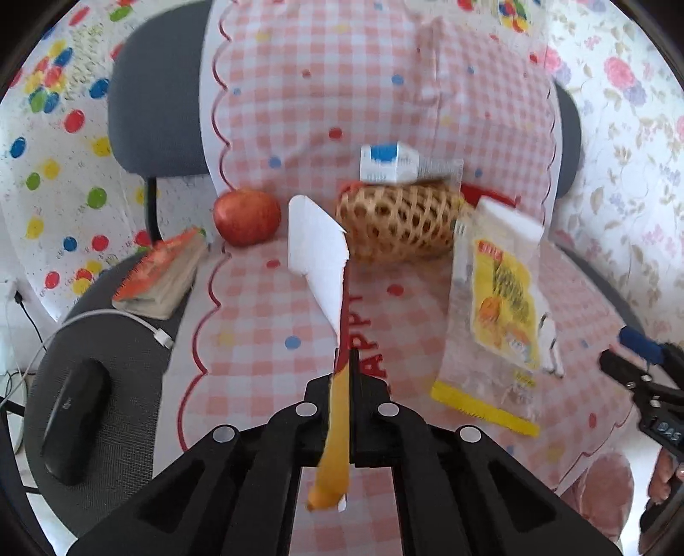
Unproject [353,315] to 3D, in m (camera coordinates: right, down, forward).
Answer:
(0.007, 0.019, 0.212)

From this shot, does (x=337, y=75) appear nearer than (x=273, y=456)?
No

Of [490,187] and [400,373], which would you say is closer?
[400,373]

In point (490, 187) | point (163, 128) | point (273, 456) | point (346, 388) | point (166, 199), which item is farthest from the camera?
point (166, 199)

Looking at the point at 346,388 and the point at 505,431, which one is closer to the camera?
the point at 346,388

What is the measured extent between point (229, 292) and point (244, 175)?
0.153 metres

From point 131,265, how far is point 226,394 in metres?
0.206

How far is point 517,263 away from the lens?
8.57 inches

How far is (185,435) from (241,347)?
7.9 centimetres

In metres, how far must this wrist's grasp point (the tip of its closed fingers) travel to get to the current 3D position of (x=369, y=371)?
0.049

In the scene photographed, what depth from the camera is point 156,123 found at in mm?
204

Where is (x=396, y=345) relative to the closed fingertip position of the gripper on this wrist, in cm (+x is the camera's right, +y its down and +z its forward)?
(3.8, 0.5, 5.8)

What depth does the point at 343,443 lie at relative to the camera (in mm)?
67

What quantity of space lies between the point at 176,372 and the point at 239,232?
16.7 cm

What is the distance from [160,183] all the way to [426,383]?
19.53 inches

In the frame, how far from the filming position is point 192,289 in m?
0.226

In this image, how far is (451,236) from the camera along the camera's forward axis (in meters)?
0.256

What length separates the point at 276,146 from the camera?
0.262 meters

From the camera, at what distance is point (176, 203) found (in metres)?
0.400

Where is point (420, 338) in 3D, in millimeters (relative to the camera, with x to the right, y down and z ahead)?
(58, 36, 193)

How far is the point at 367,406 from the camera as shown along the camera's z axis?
8.4 cm

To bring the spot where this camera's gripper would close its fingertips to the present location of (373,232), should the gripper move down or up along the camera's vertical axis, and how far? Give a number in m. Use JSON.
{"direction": "up", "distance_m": 0.080}

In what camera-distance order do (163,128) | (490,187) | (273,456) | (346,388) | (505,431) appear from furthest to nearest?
(490,187)
(163,128)
(505,431)
(346,388)
(273,456)

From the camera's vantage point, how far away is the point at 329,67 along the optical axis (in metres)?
0.211

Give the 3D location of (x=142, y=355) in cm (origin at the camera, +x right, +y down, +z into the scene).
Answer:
(-15.9, 5.1, 15.9)

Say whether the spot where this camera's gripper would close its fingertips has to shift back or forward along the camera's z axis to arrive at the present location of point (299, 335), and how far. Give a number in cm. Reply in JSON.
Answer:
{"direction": "forward", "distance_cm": 6.5}

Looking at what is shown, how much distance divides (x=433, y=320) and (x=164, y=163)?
13.74 inches
